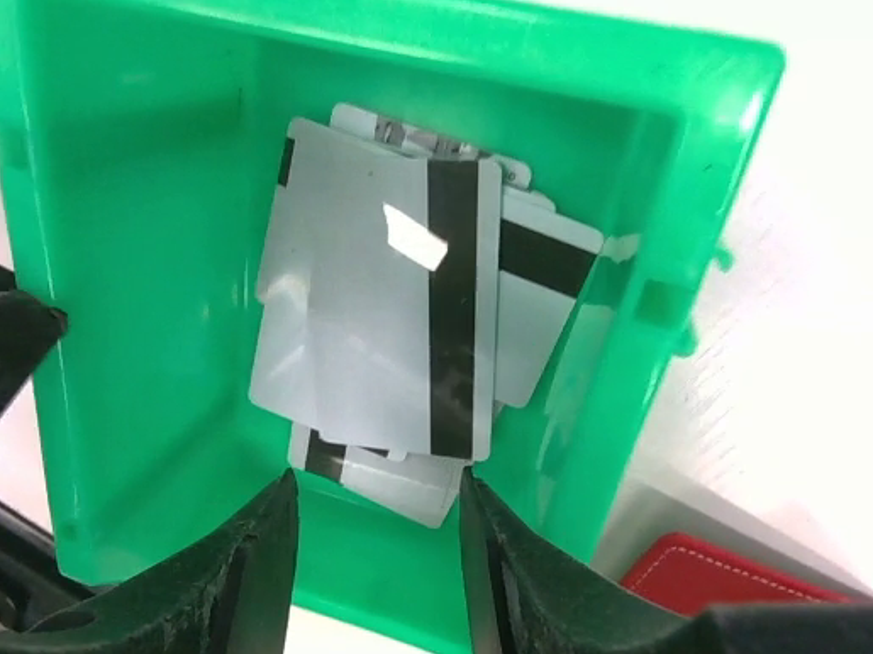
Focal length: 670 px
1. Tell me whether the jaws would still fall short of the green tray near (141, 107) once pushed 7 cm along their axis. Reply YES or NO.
NO
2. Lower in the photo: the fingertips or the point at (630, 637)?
the point at (630, 637)
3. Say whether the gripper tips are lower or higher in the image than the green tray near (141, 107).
lower
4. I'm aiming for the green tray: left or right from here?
left
